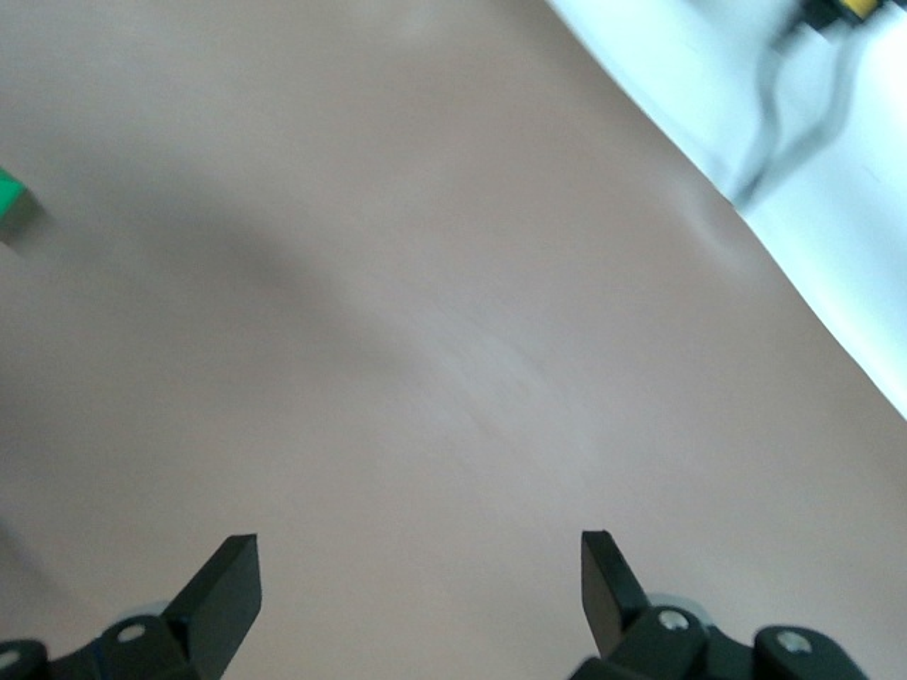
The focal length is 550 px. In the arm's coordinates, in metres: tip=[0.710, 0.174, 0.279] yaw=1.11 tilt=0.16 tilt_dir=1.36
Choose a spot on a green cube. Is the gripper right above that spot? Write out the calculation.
Green cube: pixel (12, 199)
Going straight down, the gripper lands at: (387, 392)
Gap right in the picture ≈ -0.259 m
Gap up in the picture ≈ 0.148 m
Picture right, in the arm's axes = (cos(yaw), sin(yaw)) = (cos(1.11), sin(1.11)) = (0.445, 0.896)
Picture up, in the arm's axes = (-sin(yaw), cos(yaw)) = (-0.896, 0.445)
Move = gap right × picture right + gap up × picture up = -0.259 × (0.445, 0.896) + 0.148 × (-0.896, 0.445) = (-0.248, -0.166) m
New position = tip + move = (0.710, 0.174) + (-0.248, -0.166) = (0.462, 0.008) m
Distance to move = √((-0.248)² + (-0.166)²) = 0.298 m
Lined up (within 0.02 m)? 0.298 ≥ 0.02, so no
